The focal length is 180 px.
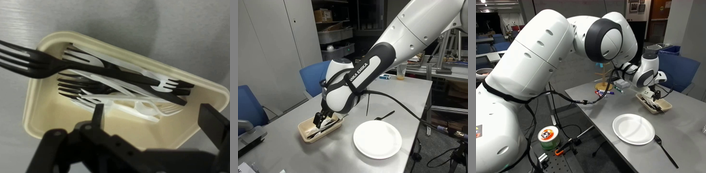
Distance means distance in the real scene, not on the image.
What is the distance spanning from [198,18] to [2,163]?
0.420 meters

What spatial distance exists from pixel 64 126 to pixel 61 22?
0.391ft

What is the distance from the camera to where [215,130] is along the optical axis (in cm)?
13.1

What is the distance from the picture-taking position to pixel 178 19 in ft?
0.612

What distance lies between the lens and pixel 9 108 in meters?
0.252

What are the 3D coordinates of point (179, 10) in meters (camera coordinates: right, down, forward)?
(0.066, -0.078, 0.180)

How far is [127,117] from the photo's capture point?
0.839ft

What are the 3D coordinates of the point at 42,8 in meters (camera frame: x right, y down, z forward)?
(-0.069, -0.074, 0.169)

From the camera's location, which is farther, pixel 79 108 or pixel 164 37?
pixel 79 108

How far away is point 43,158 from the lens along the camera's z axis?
8.8cm

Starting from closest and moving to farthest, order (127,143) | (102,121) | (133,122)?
(127,143) → (102,121) → (133,122)

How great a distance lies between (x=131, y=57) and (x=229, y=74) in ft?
0.584

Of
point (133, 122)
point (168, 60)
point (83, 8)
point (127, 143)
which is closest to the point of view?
point (127, 143)

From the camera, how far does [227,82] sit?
0.254m

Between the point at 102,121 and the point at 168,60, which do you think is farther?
the point at 168,60

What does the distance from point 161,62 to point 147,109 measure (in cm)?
6.7

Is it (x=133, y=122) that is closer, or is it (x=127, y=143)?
(x=127, y=143)

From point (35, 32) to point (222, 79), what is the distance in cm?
25.0

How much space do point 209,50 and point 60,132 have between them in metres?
0.198

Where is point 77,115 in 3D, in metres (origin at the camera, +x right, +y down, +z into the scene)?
(-0.048, 0.038, 0.230)

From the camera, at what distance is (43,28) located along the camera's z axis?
0.595 ft

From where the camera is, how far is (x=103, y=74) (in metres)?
0.170

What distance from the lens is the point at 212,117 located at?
13.5 cm
